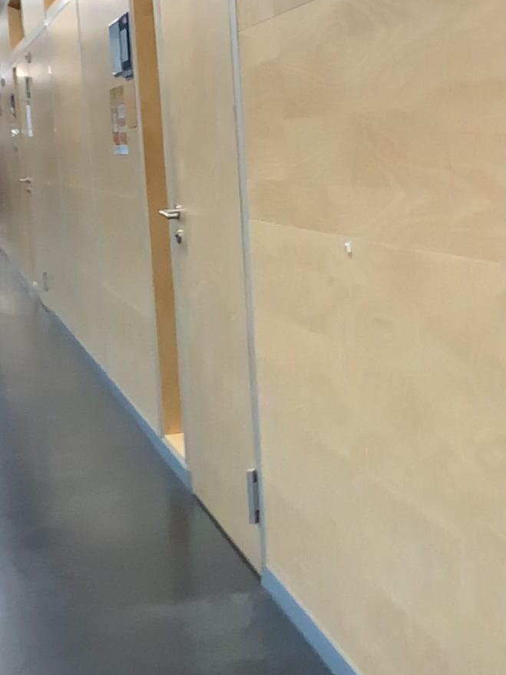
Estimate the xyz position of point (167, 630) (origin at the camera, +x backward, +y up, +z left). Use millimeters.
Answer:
(-3252, -778, 229)

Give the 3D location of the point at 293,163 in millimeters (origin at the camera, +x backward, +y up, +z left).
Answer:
(-2862, 407, -95)

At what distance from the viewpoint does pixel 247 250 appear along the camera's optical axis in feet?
11.2

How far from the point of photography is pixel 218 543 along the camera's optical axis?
12.9ft

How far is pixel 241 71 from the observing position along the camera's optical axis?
3221mm

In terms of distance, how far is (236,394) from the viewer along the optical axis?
3.73 m

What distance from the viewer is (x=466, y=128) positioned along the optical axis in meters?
1.93

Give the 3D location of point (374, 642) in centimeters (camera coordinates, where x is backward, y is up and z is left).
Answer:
(-259, -65, -26)

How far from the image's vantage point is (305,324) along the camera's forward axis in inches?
115

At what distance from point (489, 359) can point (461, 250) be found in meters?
0.19

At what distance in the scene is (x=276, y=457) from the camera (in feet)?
10.7

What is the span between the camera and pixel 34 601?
347cm

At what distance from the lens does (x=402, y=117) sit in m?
2.19
